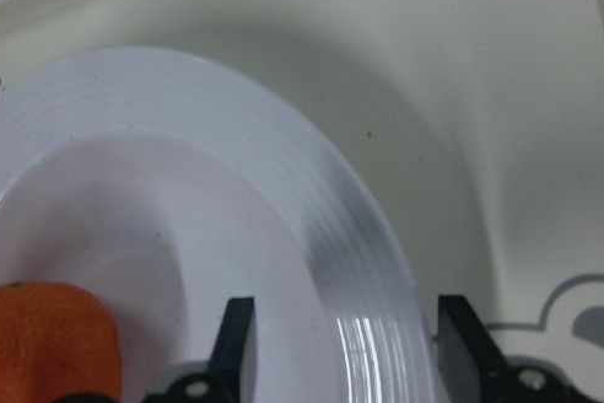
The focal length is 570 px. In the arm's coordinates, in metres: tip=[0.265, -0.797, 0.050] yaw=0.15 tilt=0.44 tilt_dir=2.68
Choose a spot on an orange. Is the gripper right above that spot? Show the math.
Orange: pixel (4, 349)
Spot straight below the gripper: (372, 308)
Offset right in the image ≈ -0.108 m
Offset up in the image ≈ -0.009 m
Image right, in the arm's axes = (cos(yaw), sin(yaw)) = (cos(0.15), sin(0.15)) = (0.989, 0.149)
Image up, in the arm's axes = (-sin(yaw), cos(yaw)) = (-0.149, 0.989)
Move = offset right * image right + offset up * image up = -0.108 * (0.989, 0.149) + (-0.009) * (-0.149, 0.989) = (-0.105, -0.025) m
Goal = tip + move = (0.265, -0.797) + (-0.105, -0.025) = (0.160, -0.822) m
Distance to move = sqrt((-0.105)^2 + (-0.025)^2) = 0.108 m
Lined up (within 0.02 m)? 0.108 >= 0.02, so no
